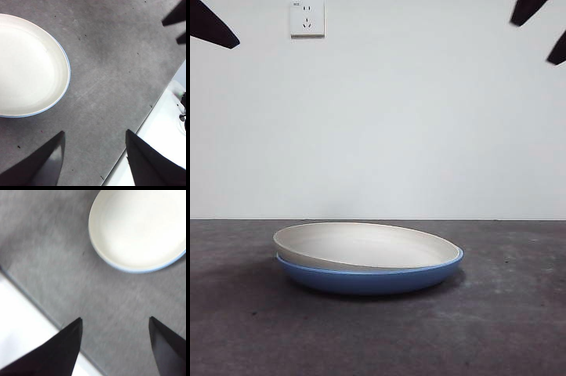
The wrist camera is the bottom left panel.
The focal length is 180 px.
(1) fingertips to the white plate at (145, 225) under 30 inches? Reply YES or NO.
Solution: YES
